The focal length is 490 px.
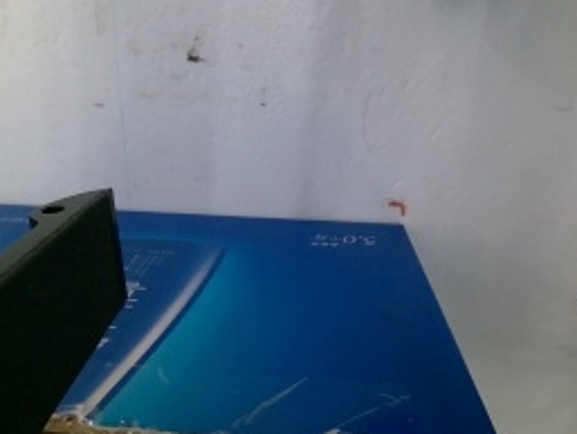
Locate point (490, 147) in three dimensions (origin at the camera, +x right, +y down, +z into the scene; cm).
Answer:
(10.8, -3.7, 25.3)

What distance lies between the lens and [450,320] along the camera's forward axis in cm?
28.6

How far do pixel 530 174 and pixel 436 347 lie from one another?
14.4 cm

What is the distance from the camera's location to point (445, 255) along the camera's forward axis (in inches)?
10.75

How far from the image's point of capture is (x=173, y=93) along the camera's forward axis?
252 millimetres

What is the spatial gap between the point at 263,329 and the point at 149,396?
1.73 inches

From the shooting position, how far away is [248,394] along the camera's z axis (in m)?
0.134

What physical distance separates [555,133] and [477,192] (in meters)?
0.050

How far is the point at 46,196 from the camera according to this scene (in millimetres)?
273

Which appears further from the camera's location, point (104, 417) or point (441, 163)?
point (441, 163)

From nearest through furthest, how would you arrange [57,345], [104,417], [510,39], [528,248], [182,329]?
1. [57,345]
2. [104,417]
3. [182,329]
4. [510,39]
5. [528,248]

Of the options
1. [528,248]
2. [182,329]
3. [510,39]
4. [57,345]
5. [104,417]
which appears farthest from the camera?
[528,248]

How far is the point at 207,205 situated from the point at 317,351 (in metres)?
0.138

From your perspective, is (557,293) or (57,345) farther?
(557,293)

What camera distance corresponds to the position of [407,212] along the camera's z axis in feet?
0.874

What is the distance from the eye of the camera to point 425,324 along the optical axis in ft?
0.557

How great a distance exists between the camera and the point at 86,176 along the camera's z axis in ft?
0.881

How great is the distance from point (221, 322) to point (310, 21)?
15.4 cm

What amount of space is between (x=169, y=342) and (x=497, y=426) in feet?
0.805

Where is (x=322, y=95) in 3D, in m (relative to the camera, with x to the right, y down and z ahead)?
(0.018, -0.063, 0.249)

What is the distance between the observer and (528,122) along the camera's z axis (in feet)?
0.812

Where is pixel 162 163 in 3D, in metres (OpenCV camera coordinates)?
(-0.067, -0.029, 0.264)
